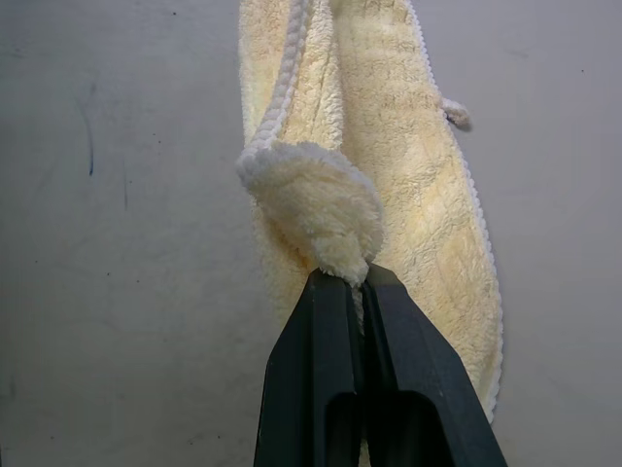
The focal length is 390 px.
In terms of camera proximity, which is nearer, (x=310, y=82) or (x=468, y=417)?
(x=468, y=417)

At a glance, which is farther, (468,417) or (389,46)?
(389,46)

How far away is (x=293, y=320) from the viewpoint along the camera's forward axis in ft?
0.24

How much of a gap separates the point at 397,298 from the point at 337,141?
60 mm

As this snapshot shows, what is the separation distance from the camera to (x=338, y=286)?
76 millimetres

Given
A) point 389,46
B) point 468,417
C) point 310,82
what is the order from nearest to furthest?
1. point 468,417
2. point 310,82
3. point 389,46

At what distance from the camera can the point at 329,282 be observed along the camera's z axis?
0.252 feet

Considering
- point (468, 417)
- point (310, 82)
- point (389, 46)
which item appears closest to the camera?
point (468, 417)

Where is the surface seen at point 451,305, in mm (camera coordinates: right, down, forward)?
(45, 23, 119)

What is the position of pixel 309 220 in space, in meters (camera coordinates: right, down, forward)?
(0.001, -0.003, 0.083)

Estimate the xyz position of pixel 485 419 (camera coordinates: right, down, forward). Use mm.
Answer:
(27, 28, 57)

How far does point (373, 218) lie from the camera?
0.281ft

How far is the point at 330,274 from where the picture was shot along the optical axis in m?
0.08

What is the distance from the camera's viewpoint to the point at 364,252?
8.3 centimetres

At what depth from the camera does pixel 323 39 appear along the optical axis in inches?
5.28

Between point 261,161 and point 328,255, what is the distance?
26mm

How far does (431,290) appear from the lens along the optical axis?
11.8 cm

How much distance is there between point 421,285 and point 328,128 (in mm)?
56

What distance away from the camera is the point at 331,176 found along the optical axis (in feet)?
0.28

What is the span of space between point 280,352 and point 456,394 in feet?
0.10
